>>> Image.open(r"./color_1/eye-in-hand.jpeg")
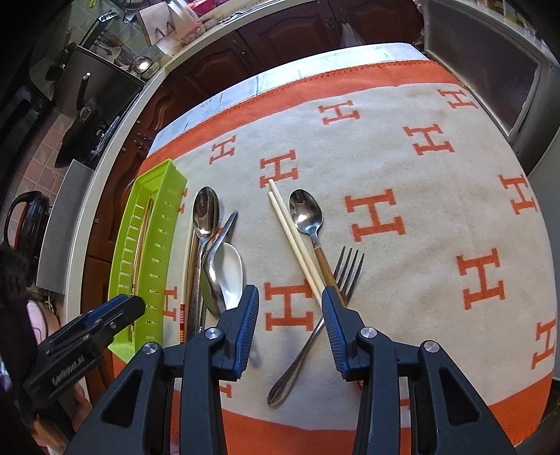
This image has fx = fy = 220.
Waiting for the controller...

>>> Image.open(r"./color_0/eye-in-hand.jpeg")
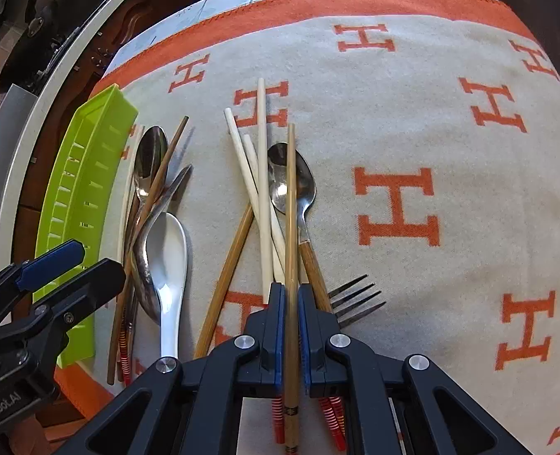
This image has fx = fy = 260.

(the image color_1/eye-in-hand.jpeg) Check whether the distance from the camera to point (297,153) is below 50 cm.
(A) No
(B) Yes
(B) Yes
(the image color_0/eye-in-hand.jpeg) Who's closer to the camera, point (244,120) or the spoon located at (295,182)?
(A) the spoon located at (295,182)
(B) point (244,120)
(A) the spoon located at (295,182)
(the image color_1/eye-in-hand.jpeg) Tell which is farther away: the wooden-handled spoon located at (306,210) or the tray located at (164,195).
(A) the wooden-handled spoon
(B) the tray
(B) the tray
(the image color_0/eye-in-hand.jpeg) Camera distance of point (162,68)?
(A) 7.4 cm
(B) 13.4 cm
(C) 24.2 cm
(C) 24.2 cm
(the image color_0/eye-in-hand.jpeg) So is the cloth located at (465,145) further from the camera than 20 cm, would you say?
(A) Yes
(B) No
(B) No
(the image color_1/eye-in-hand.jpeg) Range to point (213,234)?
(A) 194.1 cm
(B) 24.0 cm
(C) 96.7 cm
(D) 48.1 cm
(B) 24.0 cm
